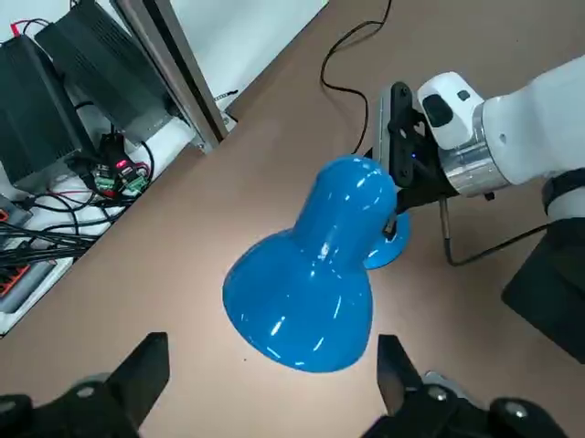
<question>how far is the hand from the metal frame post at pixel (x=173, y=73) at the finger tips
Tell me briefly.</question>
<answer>34.5 centimeters.</answer>
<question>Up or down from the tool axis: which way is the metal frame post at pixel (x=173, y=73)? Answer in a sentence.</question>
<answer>It's up in the gripper's frame.</answer>
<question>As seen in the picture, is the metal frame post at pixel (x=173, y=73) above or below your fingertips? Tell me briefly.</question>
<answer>The metal frame post at pixel (x=173, y=73) appears above the fingertips in the picture.</answer>
